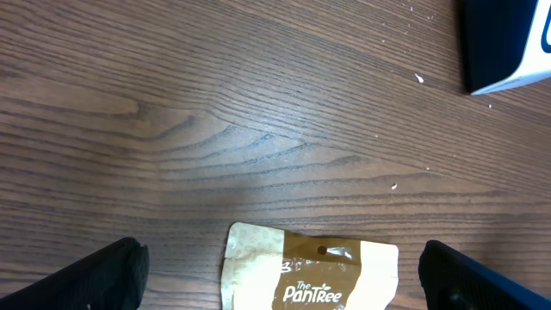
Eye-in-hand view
lens-to-spot at (x=436, y=18) distance	27 cm.
Distance (the spot at (x=523, y=19), the spot at (x=164, y=48))	28 cm.
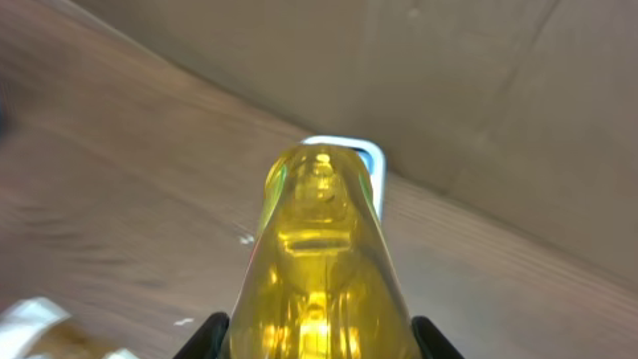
lens-to-spot at (x=93, y=228) distance	48 cm.
Distance (the spot at (x=45, y=261), the spot at (x=93, y=228))	6 cm.
